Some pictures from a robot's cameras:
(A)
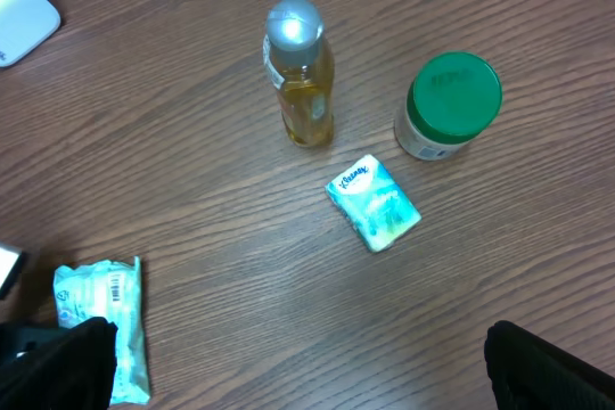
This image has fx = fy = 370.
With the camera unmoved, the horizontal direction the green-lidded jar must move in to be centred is left.
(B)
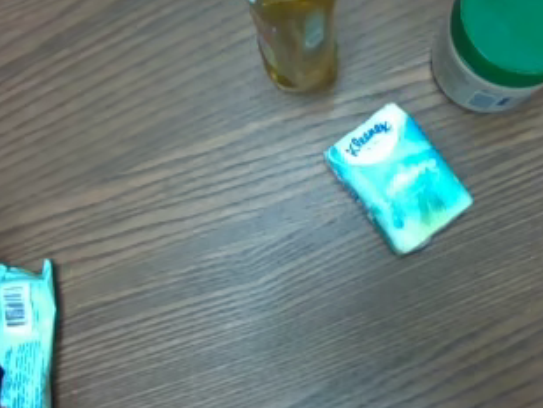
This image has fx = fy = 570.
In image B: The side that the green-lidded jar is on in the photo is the right.
